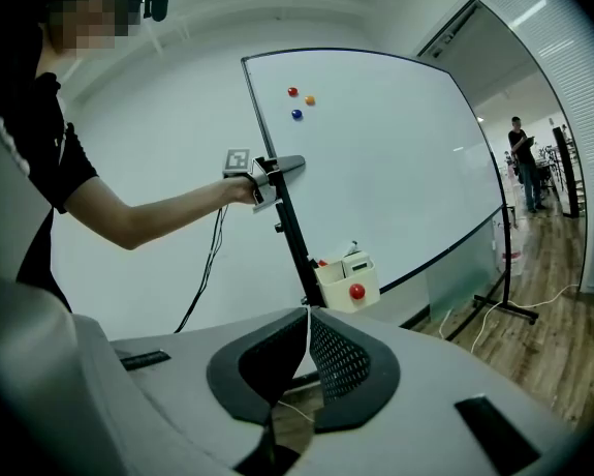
- Does the spot at pixel x=429, y=256 fall at a range of less than 200 mm from the camera?
- no
- Is the spot at pixel x=330, y=243 or the spot at pixel x=224, y=129 the nearer one? Tell me briefly.
- The spot at pixel x=330, y=243 sits closer.
- distance camera the spot at pixel x=292, y=190
Tell me briefly.
- Looks like 362 mm.
- Compute the depth of the spot at pixel x=416, y=124 in camera coordinates. Tell me briefly.
- That's 390 mm.
- Tell me the distance between the camera and the spot at pixel x=375, y=200. Tell me briefly.
- 374 mm.
- What's the camera depth reading for the spot at pixel x=384, y=141? Tell me briefly.
- Around 385 mm.
- how far between the spot at pixel x=416, y=124 and the spot at pixel x=384, y=141
Tell me briefly.
- About 198 mm.
